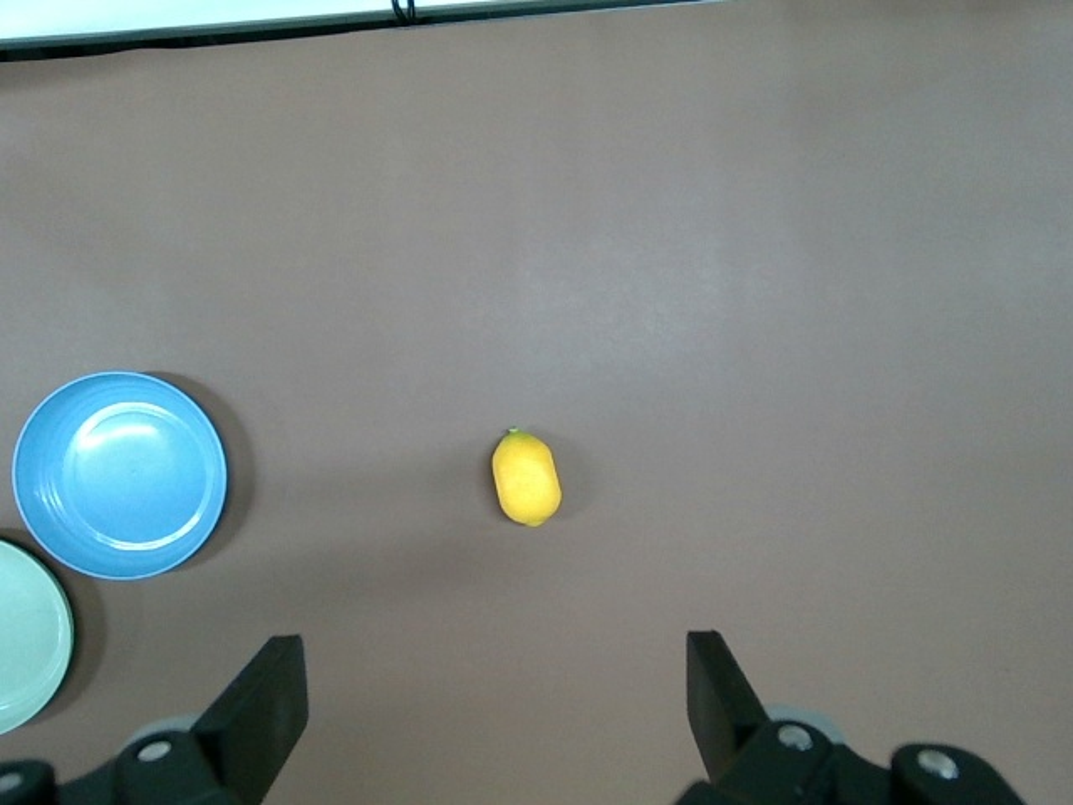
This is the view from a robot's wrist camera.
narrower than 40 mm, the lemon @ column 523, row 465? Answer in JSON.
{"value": false}
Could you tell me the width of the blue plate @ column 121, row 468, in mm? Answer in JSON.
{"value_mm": 195}
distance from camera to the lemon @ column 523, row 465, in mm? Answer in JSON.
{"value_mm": 579}
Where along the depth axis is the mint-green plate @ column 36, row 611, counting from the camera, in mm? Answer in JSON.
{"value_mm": 617}
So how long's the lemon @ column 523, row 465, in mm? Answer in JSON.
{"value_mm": 93}
